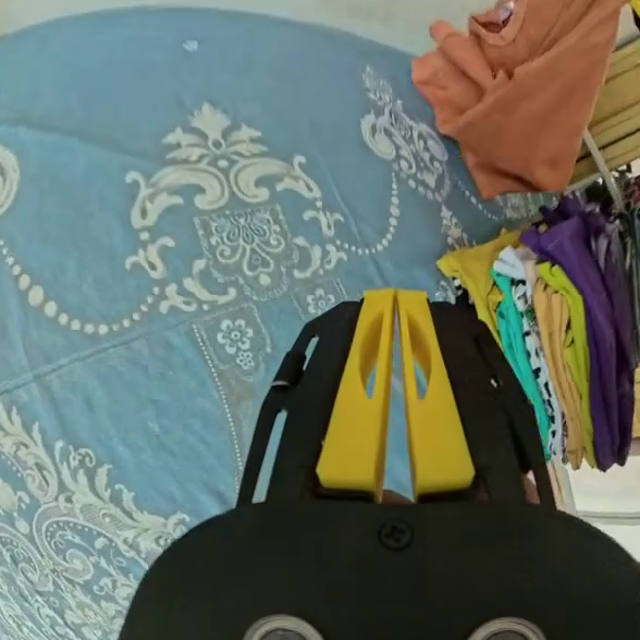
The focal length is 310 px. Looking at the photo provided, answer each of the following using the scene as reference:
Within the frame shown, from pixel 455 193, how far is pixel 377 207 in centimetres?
26.1

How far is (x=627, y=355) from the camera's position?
0.36 m

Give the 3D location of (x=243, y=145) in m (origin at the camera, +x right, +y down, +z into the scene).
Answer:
(-0.123, -0.248, 0.405)

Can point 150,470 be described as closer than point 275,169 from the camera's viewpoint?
Yes

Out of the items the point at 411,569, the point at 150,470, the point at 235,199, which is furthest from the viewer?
the point at 235,199

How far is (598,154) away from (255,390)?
153.5 cm

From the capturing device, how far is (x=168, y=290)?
35.3 centimetres

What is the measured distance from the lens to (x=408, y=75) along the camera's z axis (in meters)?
0.64

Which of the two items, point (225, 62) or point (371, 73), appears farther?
point (371, 73)

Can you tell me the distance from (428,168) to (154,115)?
1.754 ft

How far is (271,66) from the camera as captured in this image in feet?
1.45

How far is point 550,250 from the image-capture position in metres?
0.38

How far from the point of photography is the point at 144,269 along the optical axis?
0.34 metres

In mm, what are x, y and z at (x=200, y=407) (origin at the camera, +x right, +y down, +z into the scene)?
(-141, 100, 344)

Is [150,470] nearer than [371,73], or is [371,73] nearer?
[150,470]

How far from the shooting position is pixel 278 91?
443mm

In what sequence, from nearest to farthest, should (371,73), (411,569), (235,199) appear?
(411,569), (235,199), (371,73)

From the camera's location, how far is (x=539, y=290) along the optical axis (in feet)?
1.31

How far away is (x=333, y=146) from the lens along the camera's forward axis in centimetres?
47.9

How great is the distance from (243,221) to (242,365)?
0.18 m

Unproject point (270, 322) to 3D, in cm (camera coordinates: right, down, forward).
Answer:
(-6.3, 0.4, 38.9)

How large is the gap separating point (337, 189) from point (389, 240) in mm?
120

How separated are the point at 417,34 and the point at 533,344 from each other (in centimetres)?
85.5
